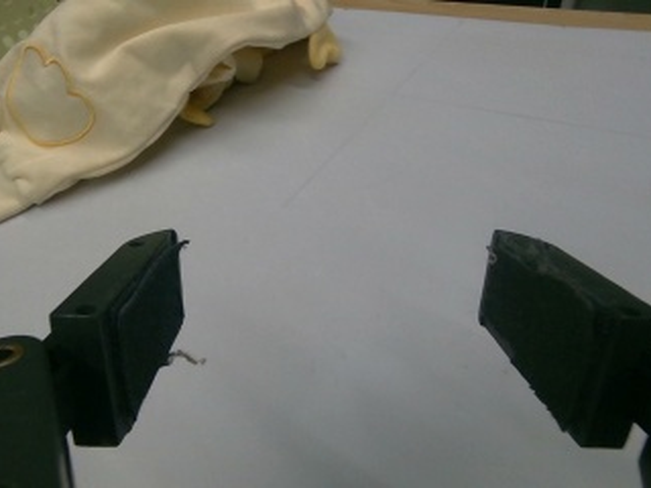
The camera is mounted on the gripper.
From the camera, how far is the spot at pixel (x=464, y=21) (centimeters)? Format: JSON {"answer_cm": 38.6}
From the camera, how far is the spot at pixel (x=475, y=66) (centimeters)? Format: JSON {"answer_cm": 32.9}
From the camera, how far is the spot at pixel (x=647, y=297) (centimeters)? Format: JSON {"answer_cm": 18.3}
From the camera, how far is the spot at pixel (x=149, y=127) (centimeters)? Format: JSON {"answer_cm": 26.9}
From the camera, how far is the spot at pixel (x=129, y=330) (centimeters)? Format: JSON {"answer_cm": 7.1}
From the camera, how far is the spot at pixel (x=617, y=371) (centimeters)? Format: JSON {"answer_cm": 7.2}
